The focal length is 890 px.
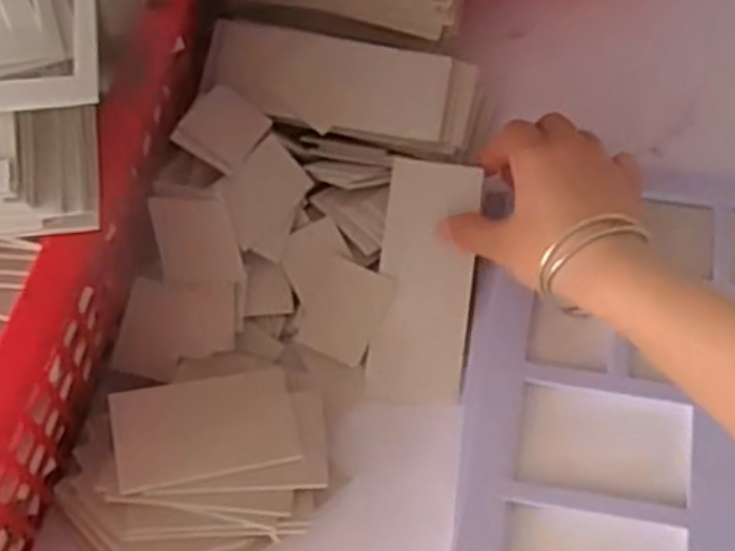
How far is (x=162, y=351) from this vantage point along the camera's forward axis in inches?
19.54

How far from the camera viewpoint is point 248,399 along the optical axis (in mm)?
470

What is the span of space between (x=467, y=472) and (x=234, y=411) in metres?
0.124

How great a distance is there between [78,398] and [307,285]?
135 millimetres

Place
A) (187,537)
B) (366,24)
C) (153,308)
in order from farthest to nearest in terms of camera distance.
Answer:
(366,24), (153,308), (187,537)

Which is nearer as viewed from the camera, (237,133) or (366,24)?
(237,133)

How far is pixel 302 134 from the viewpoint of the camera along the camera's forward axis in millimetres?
541

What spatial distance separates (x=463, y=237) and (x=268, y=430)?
0.147 meters

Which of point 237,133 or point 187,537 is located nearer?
point 187,537

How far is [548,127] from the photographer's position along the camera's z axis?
0.489 m

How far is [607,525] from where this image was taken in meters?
0.444

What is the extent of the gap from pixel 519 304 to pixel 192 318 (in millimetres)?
181

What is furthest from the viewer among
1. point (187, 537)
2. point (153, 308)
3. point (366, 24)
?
point (366, 24)

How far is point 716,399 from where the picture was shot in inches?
13.90

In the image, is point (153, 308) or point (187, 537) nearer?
point (187, 537)

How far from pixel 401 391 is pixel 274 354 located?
74 millimetres

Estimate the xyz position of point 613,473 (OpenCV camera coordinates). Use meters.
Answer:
(0.129, 0.104, 0.456)

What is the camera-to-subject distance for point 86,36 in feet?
1.075

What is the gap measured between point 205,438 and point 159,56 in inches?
7.38

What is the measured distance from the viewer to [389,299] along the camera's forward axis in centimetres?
50.7

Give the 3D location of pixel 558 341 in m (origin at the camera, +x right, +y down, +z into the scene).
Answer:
(0.107, 0.036, 0.486)

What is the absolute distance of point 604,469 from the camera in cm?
45.8

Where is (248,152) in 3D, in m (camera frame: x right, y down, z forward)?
(-0.065, -0.068, 0.500)
